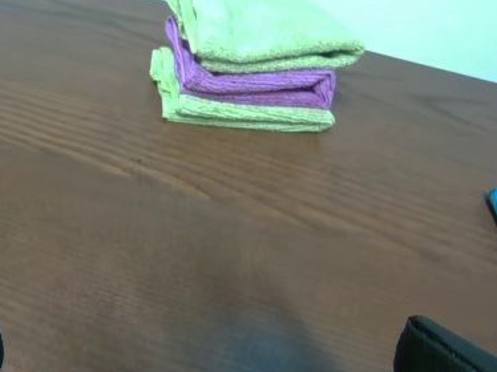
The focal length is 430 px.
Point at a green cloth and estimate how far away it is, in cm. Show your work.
Position in the image: (255, 29)
Edges: (166, 0), (348, 64)
Apparent size = sqrt((348 - 166)^2 + (64 - 0)^2) = 193 px
True size: about 16.4 cm
Distance = focal length * true size / apparent size = 430 * 16.4 / 193 = 36.5 cm
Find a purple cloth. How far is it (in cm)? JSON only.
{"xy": [300, 88], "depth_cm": 37.7}
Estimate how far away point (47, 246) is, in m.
0.274
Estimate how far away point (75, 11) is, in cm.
52.6
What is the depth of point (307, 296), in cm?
27.4
